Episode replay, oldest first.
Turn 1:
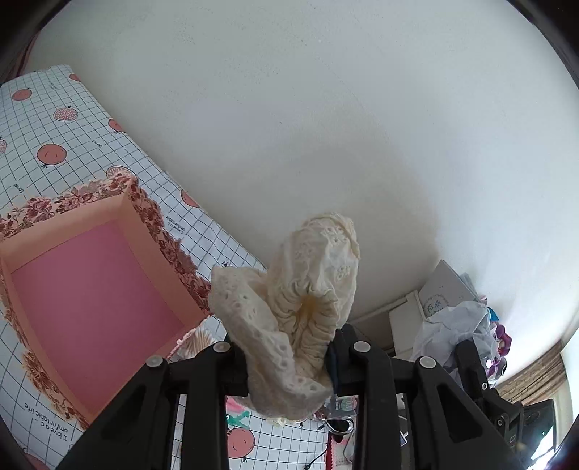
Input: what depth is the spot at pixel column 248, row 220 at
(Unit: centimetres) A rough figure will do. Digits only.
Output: 56
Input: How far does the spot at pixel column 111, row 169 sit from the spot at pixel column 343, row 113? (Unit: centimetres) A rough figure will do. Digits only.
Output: 49
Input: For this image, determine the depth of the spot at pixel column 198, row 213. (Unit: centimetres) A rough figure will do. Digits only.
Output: 47
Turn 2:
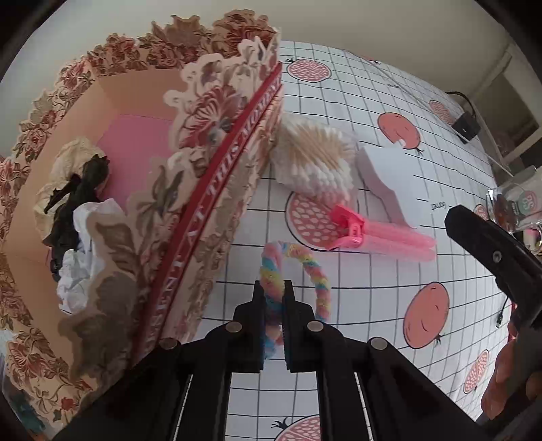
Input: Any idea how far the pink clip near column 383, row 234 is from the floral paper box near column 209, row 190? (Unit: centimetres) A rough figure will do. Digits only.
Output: 13
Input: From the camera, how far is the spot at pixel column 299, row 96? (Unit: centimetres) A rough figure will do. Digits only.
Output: 20
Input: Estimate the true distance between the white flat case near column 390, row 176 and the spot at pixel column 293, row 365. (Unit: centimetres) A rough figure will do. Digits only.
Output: 16
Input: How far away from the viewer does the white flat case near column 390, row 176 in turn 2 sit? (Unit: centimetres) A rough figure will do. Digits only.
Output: 15
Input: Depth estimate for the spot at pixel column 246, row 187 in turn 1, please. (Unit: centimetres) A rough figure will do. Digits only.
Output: 51
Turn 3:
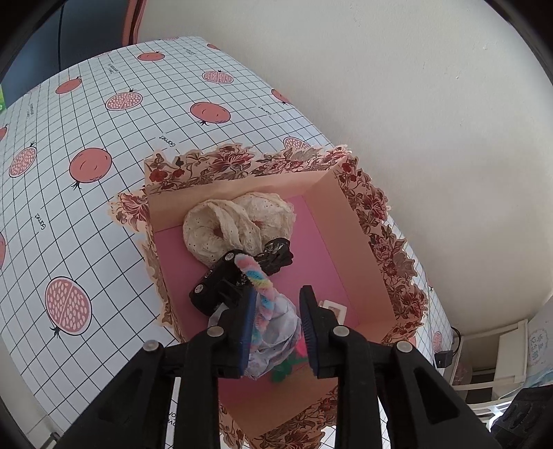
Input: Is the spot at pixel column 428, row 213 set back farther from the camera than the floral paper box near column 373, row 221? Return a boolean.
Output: true
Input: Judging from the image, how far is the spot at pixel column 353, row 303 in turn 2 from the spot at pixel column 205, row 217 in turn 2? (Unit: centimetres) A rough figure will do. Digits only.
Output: 13
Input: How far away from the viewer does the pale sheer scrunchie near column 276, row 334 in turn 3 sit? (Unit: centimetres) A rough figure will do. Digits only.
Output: 17
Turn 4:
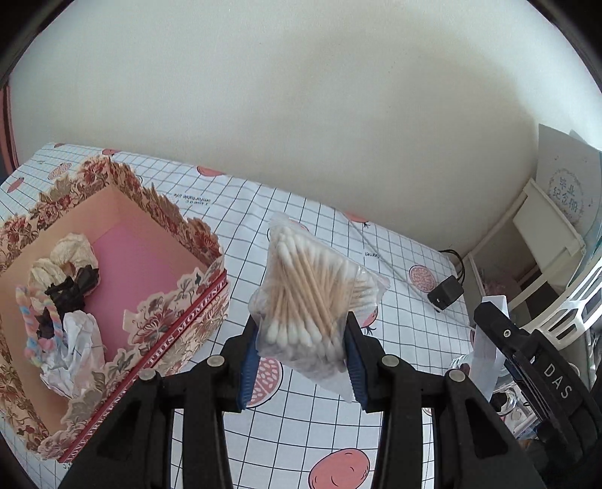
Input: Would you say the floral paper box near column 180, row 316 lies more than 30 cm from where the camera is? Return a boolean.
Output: false
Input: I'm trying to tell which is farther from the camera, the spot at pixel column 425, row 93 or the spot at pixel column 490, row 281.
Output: spot at pixel column 490, row 281
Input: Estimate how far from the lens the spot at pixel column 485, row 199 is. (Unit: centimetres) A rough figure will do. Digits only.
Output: 39
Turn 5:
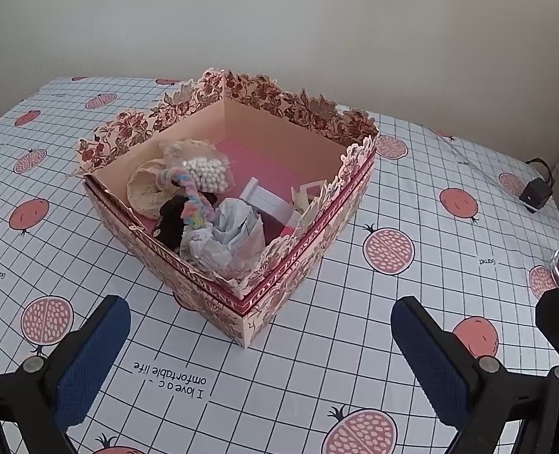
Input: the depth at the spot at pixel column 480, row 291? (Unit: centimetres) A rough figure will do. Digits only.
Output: 31
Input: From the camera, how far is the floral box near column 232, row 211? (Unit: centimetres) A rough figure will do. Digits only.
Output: 28
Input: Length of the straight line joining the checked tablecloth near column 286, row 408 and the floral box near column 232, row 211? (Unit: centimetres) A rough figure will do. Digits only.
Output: 18
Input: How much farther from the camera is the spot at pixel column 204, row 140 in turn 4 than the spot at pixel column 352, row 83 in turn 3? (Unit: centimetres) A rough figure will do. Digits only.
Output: 6
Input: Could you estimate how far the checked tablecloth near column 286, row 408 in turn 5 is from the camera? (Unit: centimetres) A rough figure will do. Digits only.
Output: 23
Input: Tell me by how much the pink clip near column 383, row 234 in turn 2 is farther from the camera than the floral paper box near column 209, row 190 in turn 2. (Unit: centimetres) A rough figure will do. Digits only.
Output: 6
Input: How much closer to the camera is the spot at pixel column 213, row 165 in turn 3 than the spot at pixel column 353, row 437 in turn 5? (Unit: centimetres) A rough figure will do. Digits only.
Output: 6
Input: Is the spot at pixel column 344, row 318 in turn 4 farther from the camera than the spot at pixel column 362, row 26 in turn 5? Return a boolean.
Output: false
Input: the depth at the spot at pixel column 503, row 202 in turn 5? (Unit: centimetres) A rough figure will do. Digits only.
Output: 41
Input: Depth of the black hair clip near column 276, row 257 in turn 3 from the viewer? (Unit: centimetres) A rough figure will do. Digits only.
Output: 22
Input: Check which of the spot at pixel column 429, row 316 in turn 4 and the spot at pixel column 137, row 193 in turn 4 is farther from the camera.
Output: spot at pixel column 429, row 316 in turn 4
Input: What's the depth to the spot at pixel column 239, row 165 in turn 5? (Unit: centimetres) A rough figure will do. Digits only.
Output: 41
